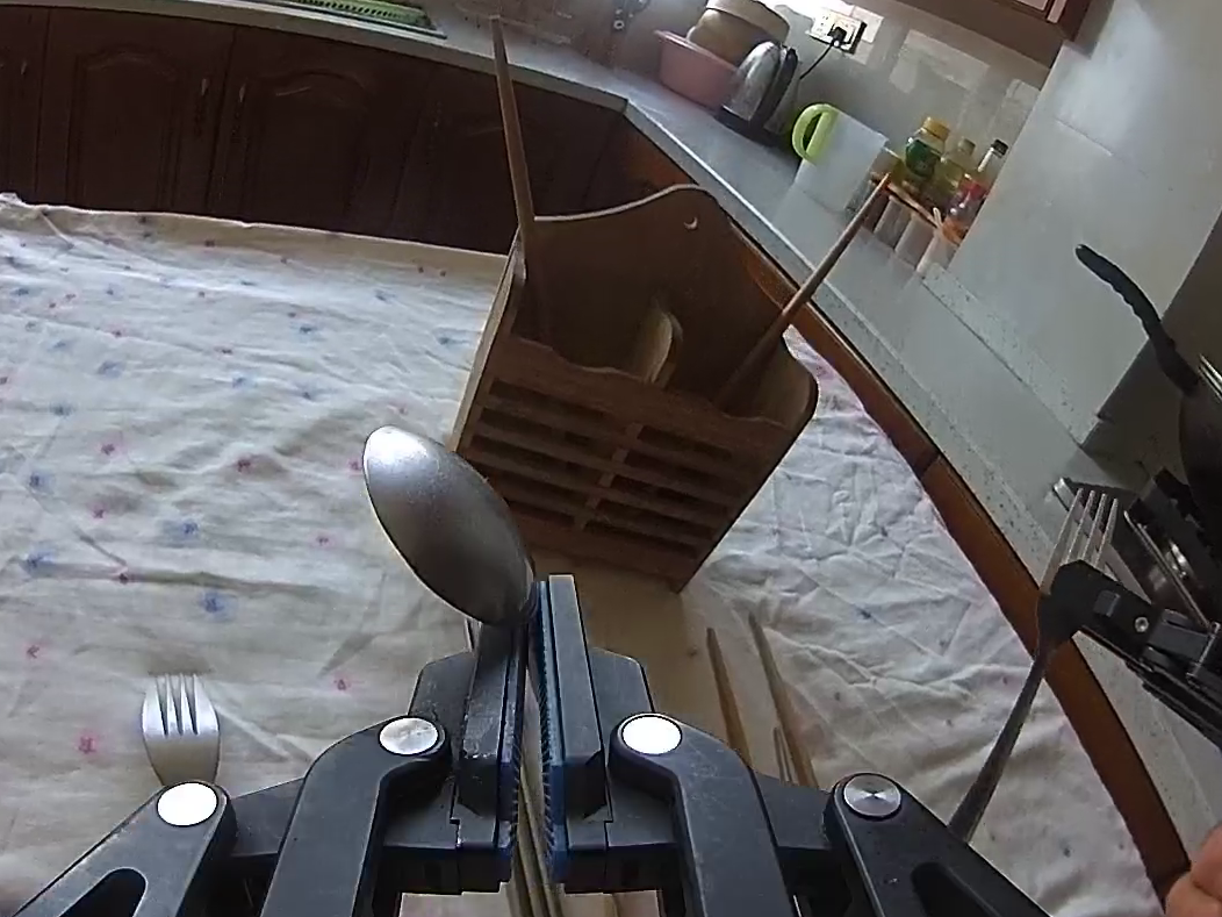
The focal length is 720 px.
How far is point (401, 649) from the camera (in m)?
0.290
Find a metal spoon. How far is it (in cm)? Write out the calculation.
Position in the image: (447, 527)
Edges: (405, 560), (493, 490)
Apparent span = sqrt((493 - 405)**2 + (560 - 490)**2) = 112 px
Physical span ~ 1.7 cm
Distance from the camera = focal length * physical span / apparent span = 720 * 1.7 / 112 = 10.9 cm
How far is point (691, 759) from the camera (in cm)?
7.5
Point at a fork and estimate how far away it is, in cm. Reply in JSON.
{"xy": [182, 728], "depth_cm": 21.7}
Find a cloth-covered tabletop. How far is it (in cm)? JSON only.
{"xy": [35, 408], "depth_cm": 31.0}
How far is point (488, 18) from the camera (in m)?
1.448
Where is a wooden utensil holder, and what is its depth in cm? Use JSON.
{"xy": [627, 443], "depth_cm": 31.4}
